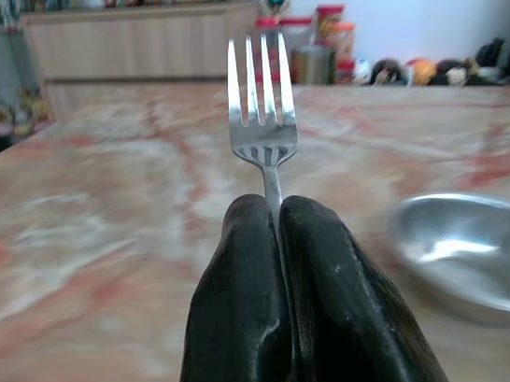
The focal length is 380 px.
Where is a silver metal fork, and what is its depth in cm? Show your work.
Pixel: (266, 144)
Edges: (231, 138), (296, 130)
Span in pixels = √((296 − 231)² + (138 − 130)²) = 65 px
Physical span ≈ 2.3 cm
Distance = focal length × physical span ÷ span in pixels = 380 × 2.3 ÷ 65 = 13.4 cm
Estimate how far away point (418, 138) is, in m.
0.517
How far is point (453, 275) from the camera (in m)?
0.257
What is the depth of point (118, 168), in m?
0.466
